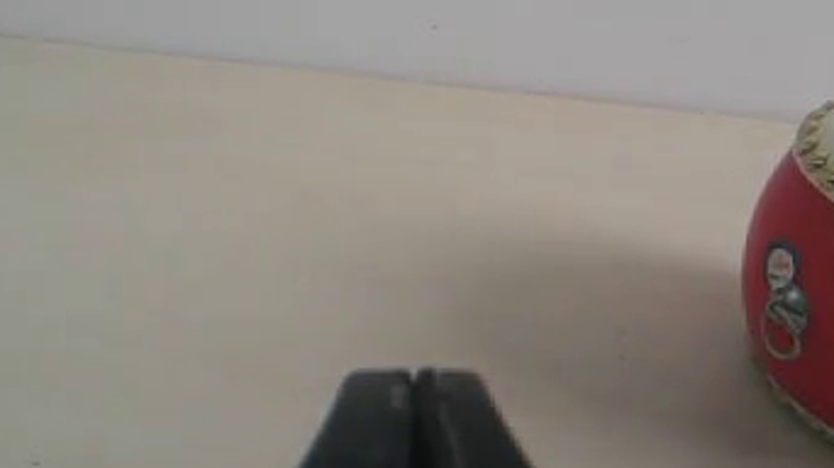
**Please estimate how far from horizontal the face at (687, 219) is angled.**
0 deg

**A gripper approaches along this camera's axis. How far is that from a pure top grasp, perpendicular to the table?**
59 deg

